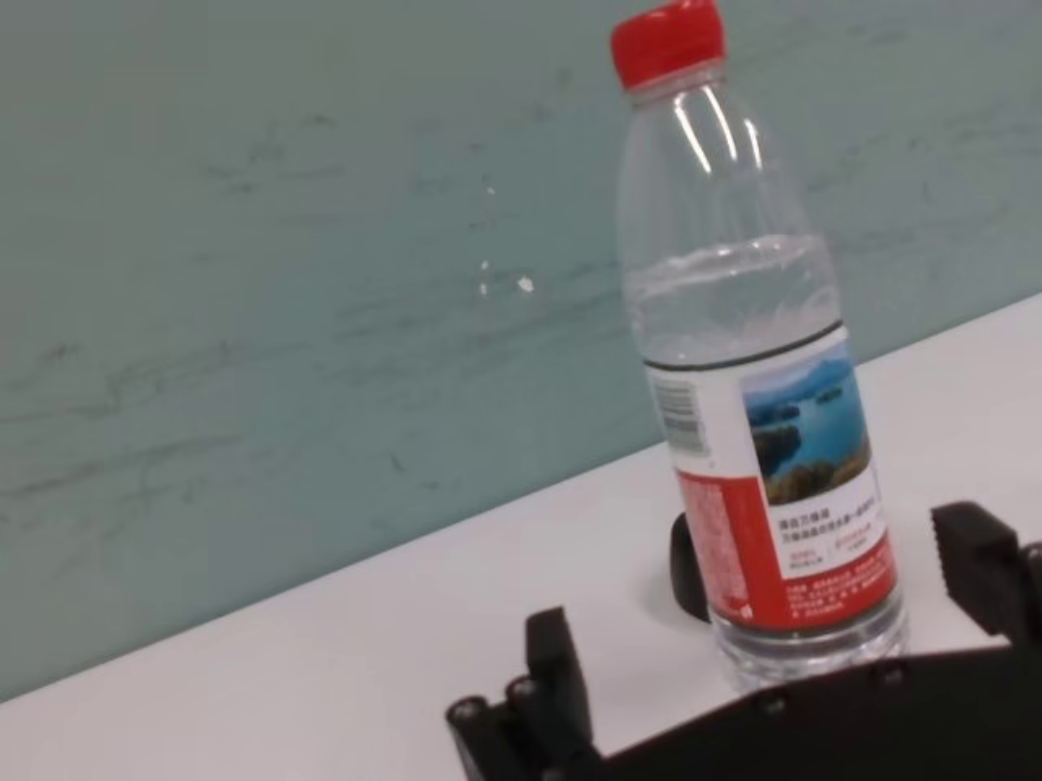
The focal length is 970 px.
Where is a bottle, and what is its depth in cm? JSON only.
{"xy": [728, 277], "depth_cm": 27.9}
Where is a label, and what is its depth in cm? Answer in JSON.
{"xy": [766, 431], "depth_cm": 28.7}
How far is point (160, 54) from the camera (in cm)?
48.9
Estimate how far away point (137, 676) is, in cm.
49.6
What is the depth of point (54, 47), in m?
0.47
